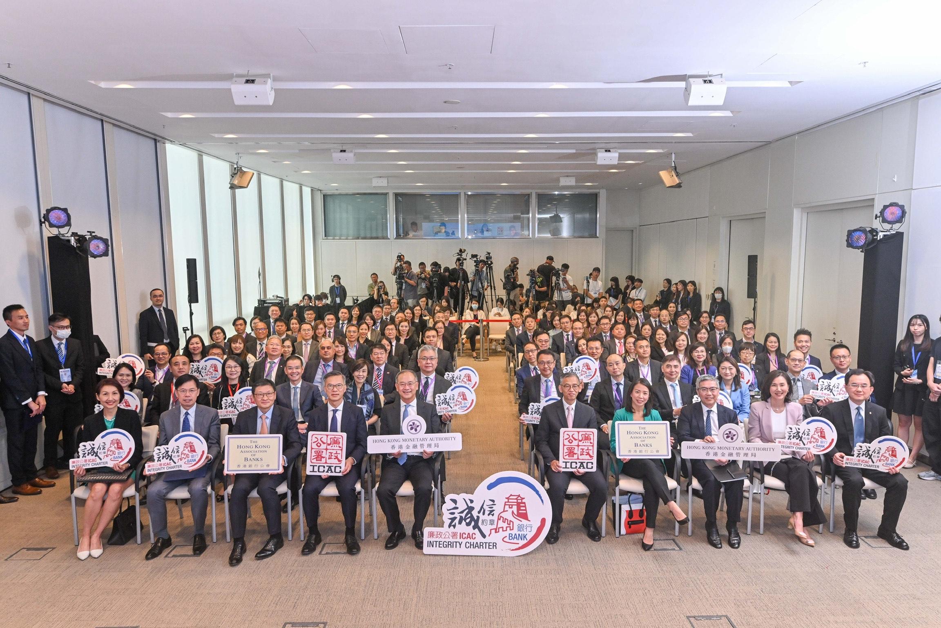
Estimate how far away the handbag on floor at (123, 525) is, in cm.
451.2
